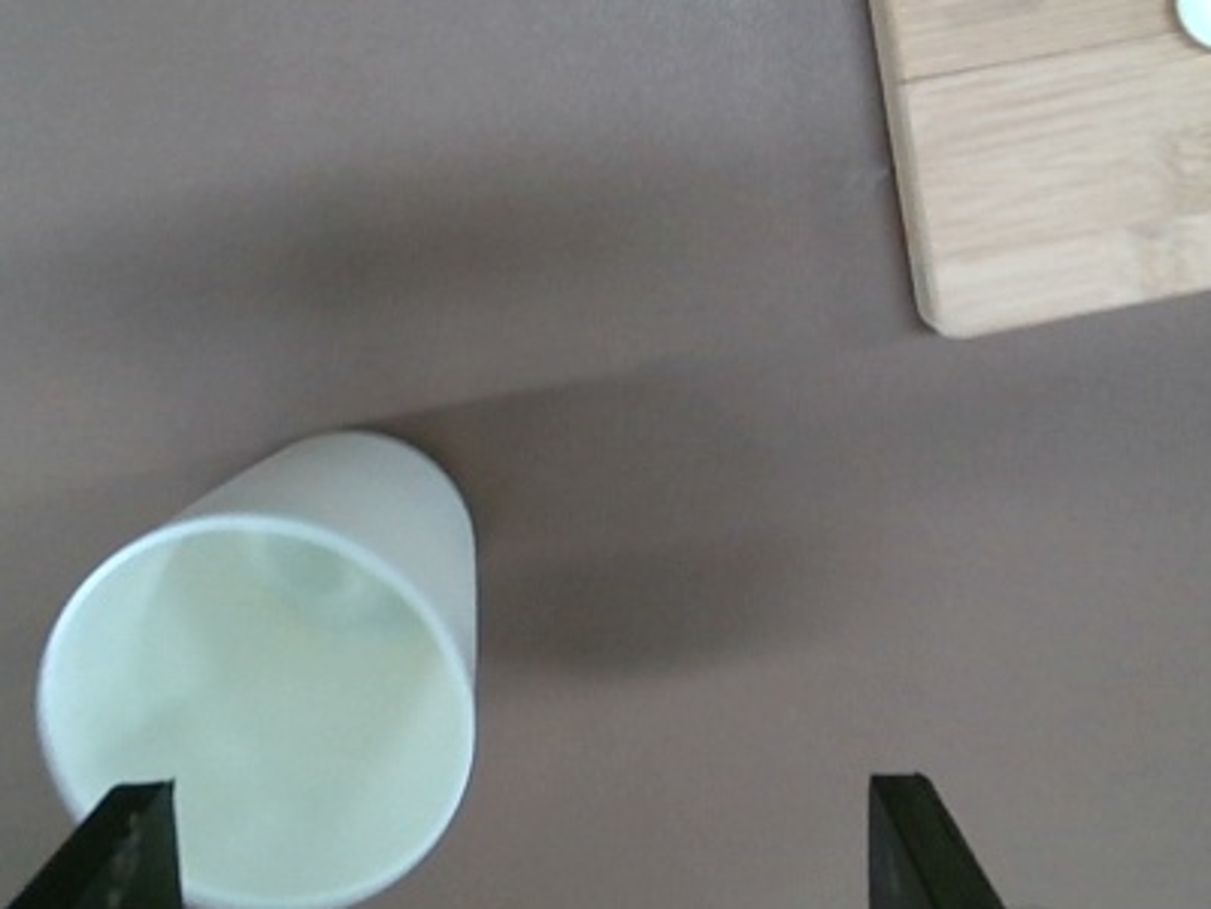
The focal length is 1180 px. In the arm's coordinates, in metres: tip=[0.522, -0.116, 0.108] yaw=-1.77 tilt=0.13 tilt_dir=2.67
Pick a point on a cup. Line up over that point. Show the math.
Cup: at (267, 652)
Spot straight below the gripper: (565, 510)
Gap right in the image ≈ -0.065 m
Gap up in the image ≈ -0.024 m
Image right, in the arm's axes = (cos(yaw), sin(yaw)) = (cos(-1.77), sin(-1.77)) = (-0.198, -0.980)
Image up, in the arm's axes = (-sin(yaw), cos(yaw)) = (0.980, -0.198)
Move = gap right × image right + gap up × image up = -0.065 × (-0.198, -0.980) + (-0.024) × (0.980, -0.198) = (-0.011, 0.068) m
Goal = tip + move = (0.522, -0.116) + (-0.011, 0.068) = (0.511, -0.048) m
Length of the move = √((-0.011)² + 0.068²) = 0.069 m
Lined up to begin with (within 0.02 m)? 0.069 ≥ 0.02, so no
